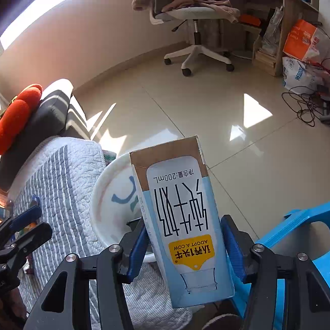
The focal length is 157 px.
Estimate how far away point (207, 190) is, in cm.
9.6
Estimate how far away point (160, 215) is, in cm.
9.3
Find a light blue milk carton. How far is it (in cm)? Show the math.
Position in the image: (183, 220)
Opposite edges: (148, 232), (218, 215)
Size in the image = sqrt((218 - 148)^2 + (232 - 215)^2) = 72 px
True size: about 4.5 cm
Depth = focal length * true size / size in the image = 157 * 4.5 / 72 = 9.8 cm
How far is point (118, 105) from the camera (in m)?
0.861
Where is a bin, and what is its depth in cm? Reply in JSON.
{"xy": [109, 203], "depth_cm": 27.6}
